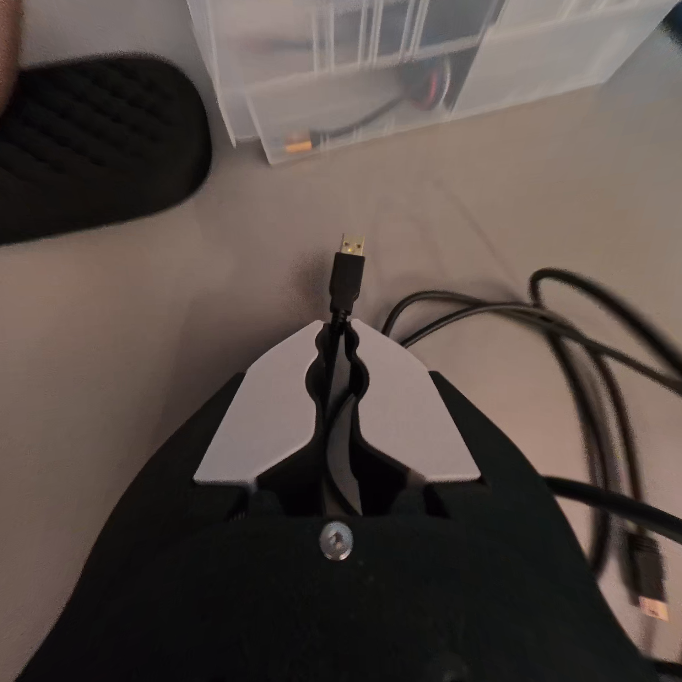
Let me know the depth of pixel [316, 534]. Tell me briefly.
Answer: Looks like 51 mm.
Let me know the depth of pixel [359, 74]. Tell me briefly.
Answer: Looks like 156 mm.
Let me know the depth of pixel [501, 640]. Tell me briefly.
Answer: Looks like 40 mm.
Let me know the depth of pixel [57, 486]. Tell me briefly.
Answer: Looks like 144 mm.
Let me know the depth of pixel [635, 258]. Tell me briefly.
Answer: Looks like 183 mm.
Let me know the depth of pixel [368, 265]. Tell me briefly.
Answer: Looks like 179 mm.
From where this photo was taken, how far away is pixel [30, 497]? Tell me briefly.
Answer: Maybe 142 mm.
